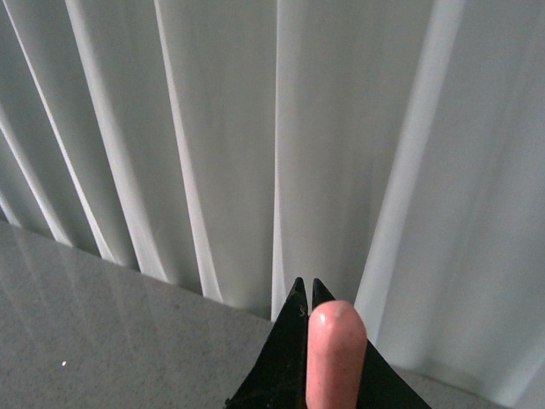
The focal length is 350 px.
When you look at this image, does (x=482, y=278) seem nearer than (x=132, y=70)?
Yes

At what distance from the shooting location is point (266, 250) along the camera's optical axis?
21.12 inches

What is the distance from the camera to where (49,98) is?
523 millimetres

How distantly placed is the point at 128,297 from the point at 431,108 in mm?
576

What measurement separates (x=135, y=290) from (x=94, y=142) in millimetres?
275

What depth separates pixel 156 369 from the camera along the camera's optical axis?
503 mm

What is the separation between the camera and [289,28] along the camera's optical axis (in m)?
0.322

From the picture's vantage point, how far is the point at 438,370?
48.4 cm

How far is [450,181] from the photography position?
0.332 m

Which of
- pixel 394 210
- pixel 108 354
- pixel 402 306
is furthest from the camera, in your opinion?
pixel 108 354

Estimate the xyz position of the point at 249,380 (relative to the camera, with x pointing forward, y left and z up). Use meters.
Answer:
(0.062, 0.004, -0.031)

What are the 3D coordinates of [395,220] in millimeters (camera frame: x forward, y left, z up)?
(363, -127, -17)

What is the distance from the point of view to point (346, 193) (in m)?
0.431

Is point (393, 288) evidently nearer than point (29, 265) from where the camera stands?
Yes

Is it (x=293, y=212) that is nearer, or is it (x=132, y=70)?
(x=293, y=212)

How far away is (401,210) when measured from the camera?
1.160ft

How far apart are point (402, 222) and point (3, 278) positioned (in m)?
0.760

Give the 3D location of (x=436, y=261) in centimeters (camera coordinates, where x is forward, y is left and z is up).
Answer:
(38.6, -18.0, -6.3)

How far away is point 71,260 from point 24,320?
159mm

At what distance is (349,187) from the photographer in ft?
1.400

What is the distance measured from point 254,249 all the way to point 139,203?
20.2 centimetres

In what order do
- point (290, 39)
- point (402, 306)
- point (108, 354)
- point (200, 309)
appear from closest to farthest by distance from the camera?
1. point (290, 39)
2. point (402, 306)
3. point (108, 354)
4. point (200, 309)

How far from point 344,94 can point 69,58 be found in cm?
41.0
